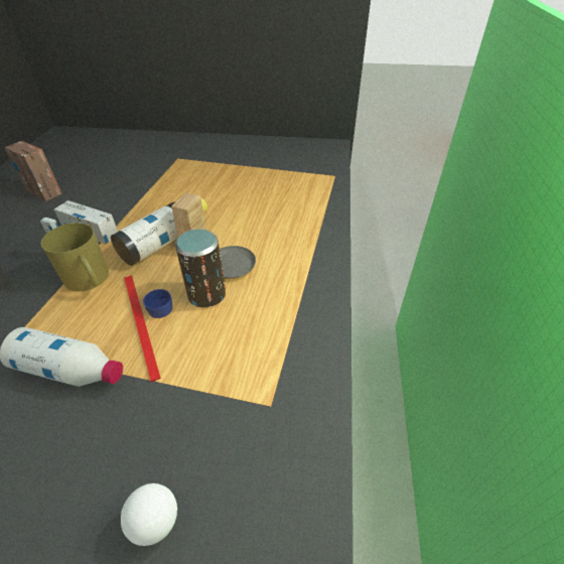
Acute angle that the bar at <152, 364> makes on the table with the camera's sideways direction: 65 degrees
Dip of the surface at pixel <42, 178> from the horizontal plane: 89 degrees
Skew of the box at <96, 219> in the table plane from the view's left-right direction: 26 degrees
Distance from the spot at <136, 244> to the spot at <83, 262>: 102 mm
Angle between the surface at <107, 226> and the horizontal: 90 degrees
